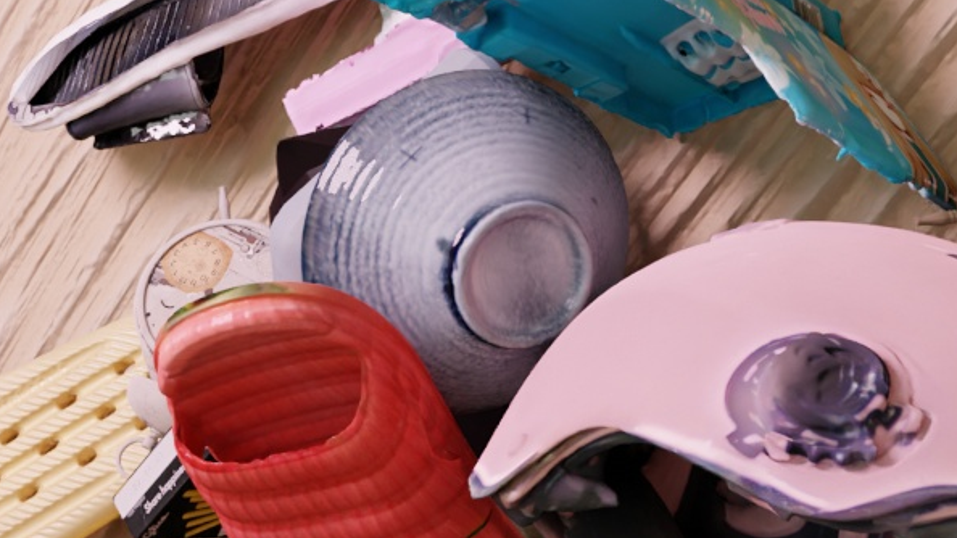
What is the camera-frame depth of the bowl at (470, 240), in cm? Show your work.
Edges: (565, 97), (387, 320)
True size across the line of sight ≈ 10.6 cm
Apparent size = sqrt((565 - 387)^2 + (320 - 97)^2) = 285 px
Focal length ≈ 1480 px
Depth = focal length * true size / apparent size = 1480 * 10.6 / 285 = 55.0 cm
